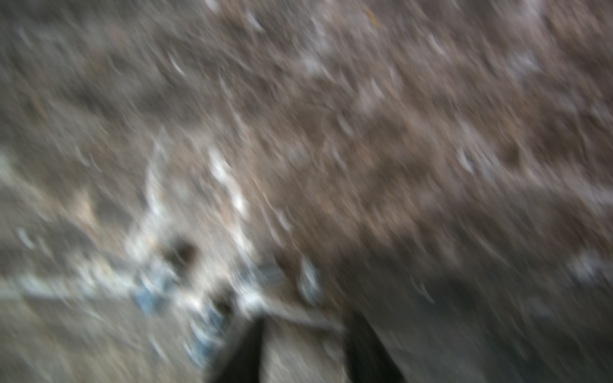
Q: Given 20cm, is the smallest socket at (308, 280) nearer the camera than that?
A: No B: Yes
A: B
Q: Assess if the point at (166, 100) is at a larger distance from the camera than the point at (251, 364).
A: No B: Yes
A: B
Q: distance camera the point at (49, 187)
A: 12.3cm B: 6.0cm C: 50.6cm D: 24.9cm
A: A
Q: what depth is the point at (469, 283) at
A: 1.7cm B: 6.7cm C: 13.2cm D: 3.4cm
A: C
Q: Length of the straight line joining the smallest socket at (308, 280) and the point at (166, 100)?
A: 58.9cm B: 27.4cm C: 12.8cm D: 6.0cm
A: C
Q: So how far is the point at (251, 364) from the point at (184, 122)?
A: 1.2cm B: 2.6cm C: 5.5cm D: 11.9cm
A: D
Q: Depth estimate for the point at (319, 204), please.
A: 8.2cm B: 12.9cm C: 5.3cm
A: B
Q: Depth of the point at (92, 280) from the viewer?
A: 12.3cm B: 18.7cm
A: A
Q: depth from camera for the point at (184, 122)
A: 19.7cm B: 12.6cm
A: B
